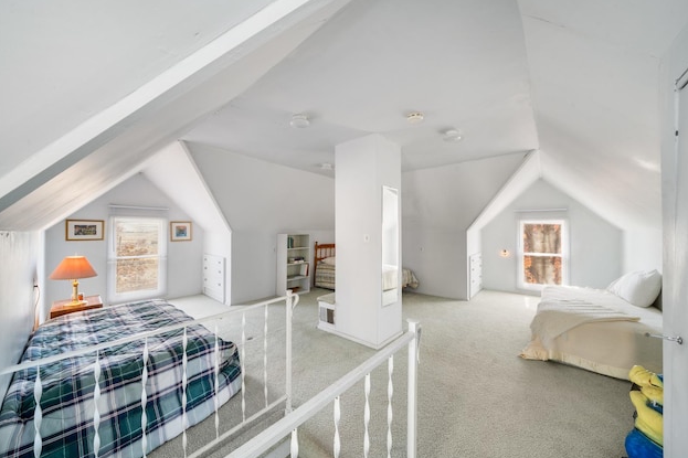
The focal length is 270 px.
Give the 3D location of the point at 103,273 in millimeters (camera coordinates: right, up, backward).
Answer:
(-3840, -709, -4276)

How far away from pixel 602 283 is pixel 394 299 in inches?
170

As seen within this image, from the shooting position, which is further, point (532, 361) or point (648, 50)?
point (532, 361)

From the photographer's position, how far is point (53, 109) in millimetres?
633

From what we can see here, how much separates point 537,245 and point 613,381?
350cm

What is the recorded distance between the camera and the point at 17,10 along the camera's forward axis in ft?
1.45

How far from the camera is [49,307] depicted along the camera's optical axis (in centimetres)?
383

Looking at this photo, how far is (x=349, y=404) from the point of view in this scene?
2013mm

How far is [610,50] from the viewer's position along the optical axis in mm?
1201

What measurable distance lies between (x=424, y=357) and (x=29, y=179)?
3107 mm

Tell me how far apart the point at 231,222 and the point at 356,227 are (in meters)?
2.45

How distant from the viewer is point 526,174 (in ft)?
13.4

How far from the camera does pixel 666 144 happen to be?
1.03 metres

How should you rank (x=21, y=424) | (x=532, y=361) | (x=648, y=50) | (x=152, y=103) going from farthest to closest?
(x=532, y=361)
(x=21, y=424)
(x=648, y=50)
(x=152, y=103)

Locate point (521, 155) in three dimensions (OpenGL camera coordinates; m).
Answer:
(2.30, 0.95, -3.44)

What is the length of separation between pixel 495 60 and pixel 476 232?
4.44m

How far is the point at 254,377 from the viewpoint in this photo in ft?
7.76

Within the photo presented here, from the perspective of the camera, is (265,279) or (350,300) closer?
(350,300)

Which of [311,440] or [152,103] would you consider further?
[311,440]

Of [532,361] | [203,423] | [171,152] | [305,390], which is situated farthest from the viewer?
[171,152]

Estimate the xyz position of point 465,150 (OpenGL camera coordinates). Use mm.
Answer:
(1538, 989, -3376)

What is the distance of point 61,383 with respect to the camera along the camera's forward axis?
4.82 feet

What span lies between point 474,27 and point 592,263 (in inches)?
214
